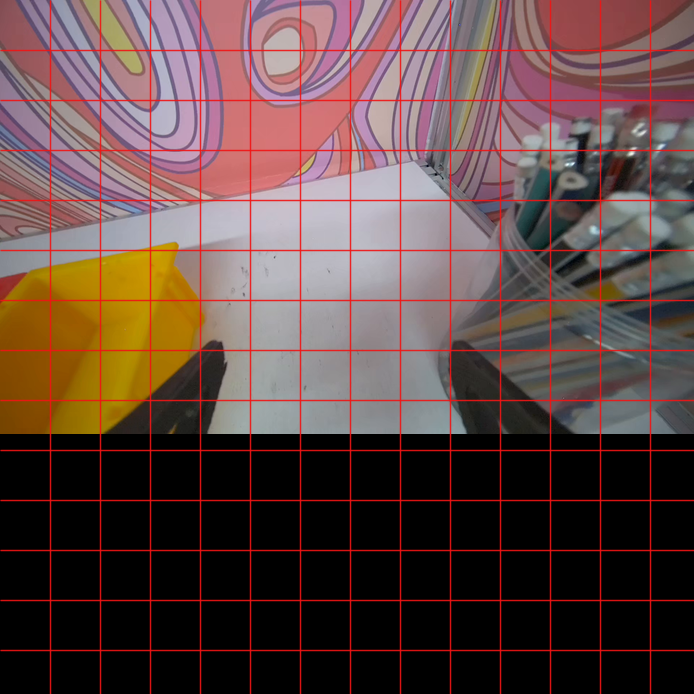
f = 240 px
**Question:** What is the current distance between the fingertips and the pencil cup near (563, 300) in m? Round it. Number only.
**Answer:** 0.09

